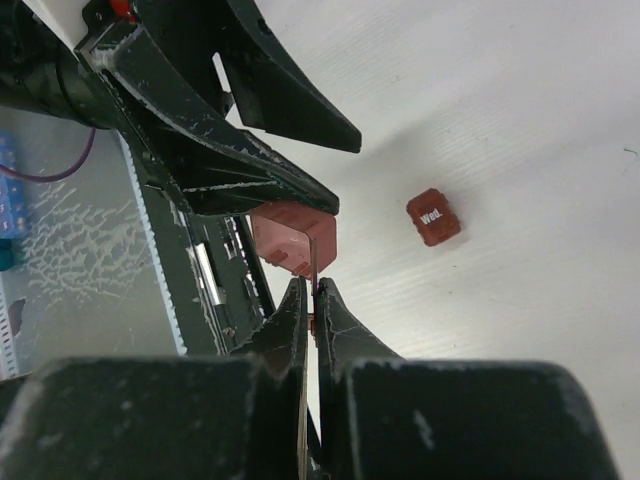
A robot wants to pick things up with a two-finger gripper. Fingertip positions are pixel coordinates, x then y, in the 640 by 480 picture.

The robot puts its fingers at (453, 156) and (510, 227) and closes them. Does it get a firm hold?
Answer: No

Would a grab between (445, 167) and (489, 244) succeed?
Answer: No

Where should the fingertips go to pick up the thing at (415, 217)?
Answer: [[408, 235], [466, 201]]

